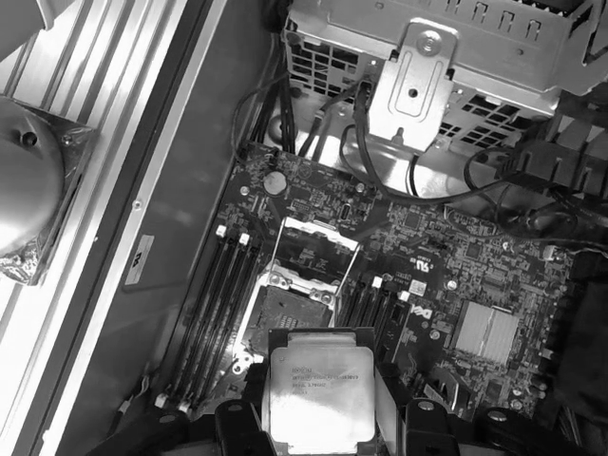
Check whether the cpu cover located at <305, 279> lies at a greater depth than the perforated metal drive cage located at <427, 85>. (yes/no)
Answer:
Yes
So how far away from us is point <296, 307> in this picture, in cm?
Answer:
31.9 centimeters
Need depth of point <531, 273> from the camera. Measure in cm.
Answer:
32.1 centimeters
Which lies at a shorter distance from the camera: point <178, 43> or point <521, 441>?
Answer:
Point <521, 441>
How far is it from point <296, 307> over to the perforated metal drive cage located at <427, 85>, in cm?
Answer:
19.6 centimeters
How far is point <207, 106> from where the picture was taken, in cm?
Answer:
22.2 centimeters
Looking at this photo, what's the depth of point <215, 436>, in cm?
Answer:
10.2 centimeters
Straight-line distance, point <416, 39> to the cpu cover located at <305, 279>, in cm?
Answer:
19.6 centimeters
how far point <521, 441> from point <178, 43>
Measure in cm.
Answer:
20.9 centimeters
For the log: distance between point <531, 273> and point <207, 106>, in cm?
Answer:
29.3 centimeters
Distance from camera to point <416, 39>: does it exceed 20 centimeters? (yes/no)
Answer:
Yes
